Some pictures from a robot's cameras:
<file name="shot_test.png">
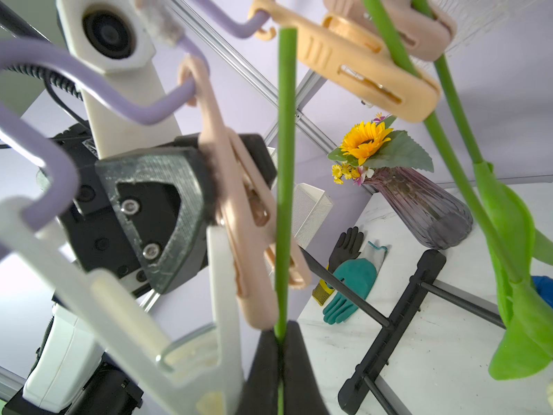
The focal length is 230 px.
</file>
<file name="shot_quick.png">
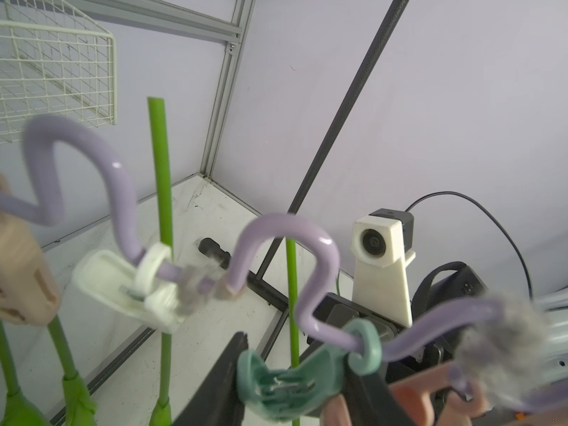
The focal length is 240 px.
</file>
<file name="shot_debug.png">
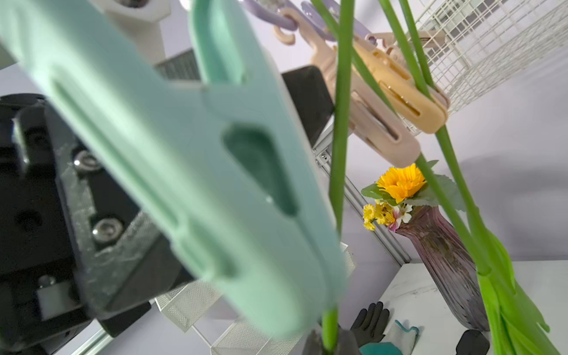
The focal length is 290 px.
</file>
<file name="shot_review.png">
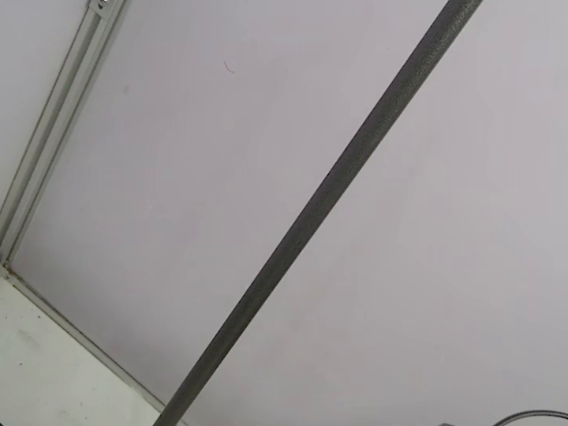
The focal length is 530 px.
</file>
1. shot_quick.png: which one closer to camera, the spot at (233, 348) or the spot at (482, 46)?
spot at (233, 348)
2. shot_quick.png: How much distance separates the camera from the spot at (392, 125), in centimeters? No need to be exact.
55
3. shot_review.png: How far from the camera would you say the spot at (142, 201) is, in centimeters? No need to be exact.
71
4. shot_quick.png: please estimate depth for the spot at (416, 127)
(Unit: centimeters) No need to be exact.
53
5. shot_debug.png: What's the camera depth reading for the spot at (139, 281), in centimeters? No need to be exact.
9
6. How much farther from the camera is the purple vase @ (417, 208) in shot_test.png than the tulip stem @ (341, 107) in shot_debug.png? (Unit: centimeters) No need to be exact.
35
